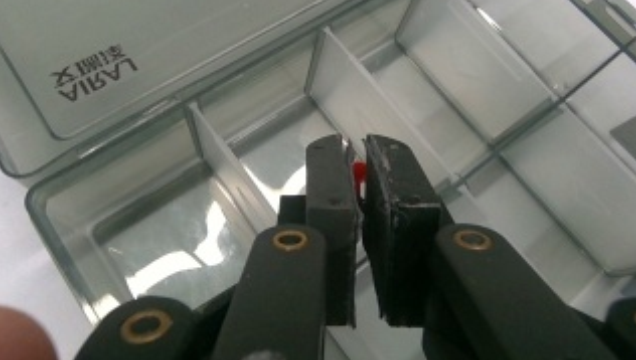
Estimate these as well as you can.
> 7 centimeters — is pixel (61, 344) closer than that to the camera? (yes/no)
No
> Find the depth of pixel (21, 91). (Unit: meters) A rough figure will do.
About 0.15 meters
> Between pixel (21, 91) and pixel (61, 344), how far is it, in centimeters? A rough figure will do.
About 9 centimeters
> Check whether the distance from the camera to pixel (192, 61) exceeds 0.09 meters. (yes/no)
Yes
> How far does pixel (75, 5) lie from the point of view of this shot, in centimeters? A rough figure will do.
About 17 centimeters
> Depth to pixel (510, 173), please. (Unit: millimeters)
About 175 millimeters
